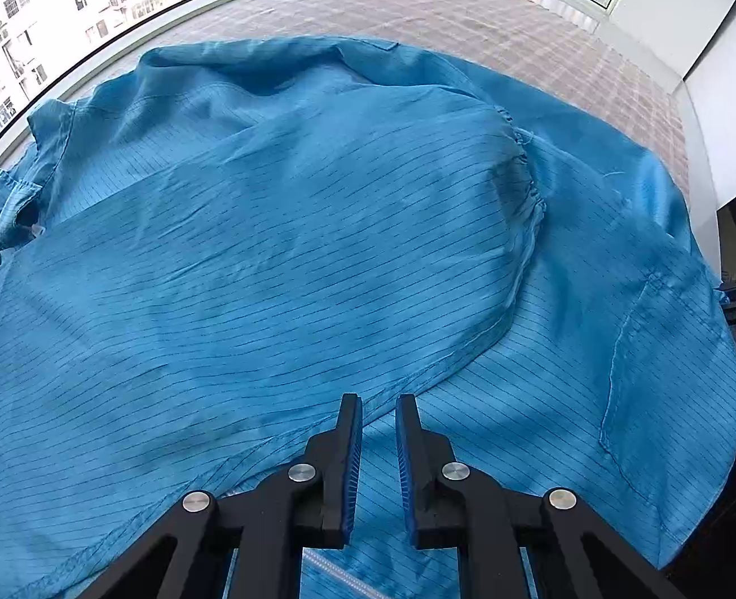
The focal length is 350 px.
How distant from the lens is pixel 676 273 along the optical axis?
159 mm

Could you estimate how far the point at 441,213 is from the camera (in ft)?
0.560

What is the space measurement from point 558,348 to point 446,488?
0.122m

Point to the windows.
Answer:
[75, 4]

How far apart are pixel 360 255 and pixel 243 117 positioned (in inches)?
5.36

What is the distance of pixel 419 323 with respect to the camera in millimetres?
159

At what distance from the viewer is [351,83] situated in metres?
0.210

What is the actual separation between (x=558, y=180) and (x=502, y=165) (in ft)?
0.137

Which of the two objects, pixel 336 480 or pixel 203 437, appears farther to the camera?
pixel 203 437

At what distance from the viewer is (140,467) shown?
0.416ft

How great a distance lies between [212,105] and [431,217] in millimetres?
180

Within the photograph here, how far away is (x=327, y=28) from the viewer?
0.963 feet

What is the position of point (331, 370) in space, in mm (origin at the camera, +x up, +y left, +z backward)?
(-31, 16, -150)

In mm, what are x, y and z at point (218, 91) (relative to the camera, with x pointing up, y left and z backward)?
(156, 113, -209)

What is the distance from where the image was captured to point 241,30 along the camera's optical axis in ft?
0.957

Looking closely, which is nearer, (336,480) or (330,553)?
(336,480)

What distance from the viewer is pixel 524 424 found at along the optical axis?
0.469 ft

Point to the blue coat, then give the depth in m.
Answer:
(272, 269), 0.165 m
